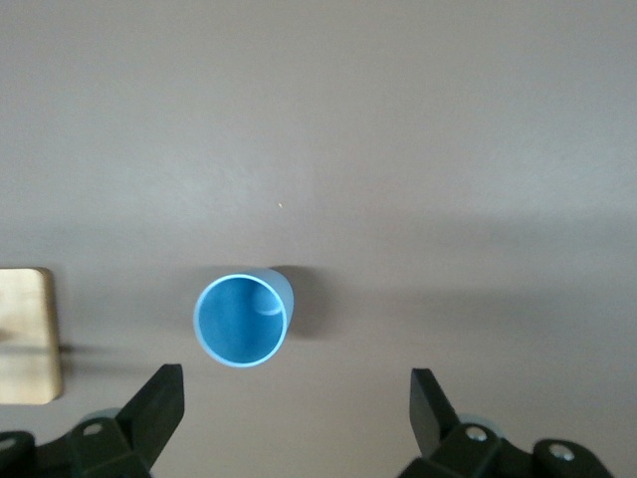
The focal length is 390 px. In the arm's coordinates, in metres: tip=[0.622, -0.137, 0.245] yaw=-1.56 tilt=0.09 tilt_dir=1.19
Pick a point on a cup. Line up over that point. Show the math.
Cup: pixel (244, 309)
Going straight down, the gripper lands at: (331, 288)
Error right in the picture ≈ -0.090 m
Error up in the picture ≈ -0.020 m
Picture right, in the arm's axes = (cos(yaw), sin(yaw)) = (cos(-1.56), sin(-1.56)) = (0.011, -1.000)
Picture up, in the arm's axes = (-sin(yaw), cos(yaw)) = (1.000, 0.011)
Move = error right * picture right + error up * picture up = -0.090 * (0.011, -1.000) + (-0.020) * (1.000, 0.011) = (-0.021, 0.090) m
Target = tip + move = (0.622, -0.137) + (-0.021, 0.090) = (0.601, -0.047) m
Distance to move = sqrt((-0.021)^2 + 0.090^2) = 0.092 m
Lined up already (within 0.02 m)? 0.092 >= 0.02, so no
